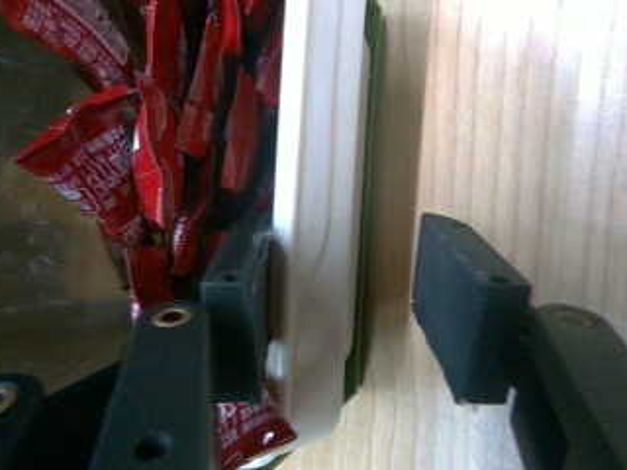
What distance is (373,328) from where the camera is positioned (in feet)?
0.517

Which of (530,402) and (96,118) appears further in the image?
(96,118)

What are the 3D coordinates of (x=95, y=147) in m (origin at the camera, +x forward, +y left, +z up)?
(0.087, 0.046, 0.018)

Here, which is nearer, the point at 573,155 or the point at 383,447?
the point at 573,155

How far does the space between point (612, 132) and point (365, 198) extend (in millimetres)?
79

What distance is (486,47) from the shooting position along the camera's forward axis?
123 millimetres

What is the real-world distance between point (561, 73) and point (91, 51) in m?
0.115

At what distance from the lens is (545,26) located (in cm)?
11.0

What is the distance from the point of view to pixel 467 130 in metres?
0.128

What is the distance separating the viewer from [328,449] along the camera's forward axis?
176mm

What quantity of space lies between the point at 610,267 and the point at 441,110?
66mm

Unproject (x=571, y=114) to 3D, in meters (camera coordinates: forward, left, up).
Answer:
(0.105, -0.063, 0.030)

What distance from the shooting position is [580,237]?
103 mm

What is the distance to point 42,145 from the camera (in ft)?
0.264

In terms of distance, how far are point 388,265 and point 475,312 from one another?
80mm

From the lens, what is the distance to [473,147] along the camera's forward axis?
0.415 feet

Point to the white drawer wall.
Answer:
(314, 196)

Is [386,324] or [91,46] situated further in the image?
[386,324]
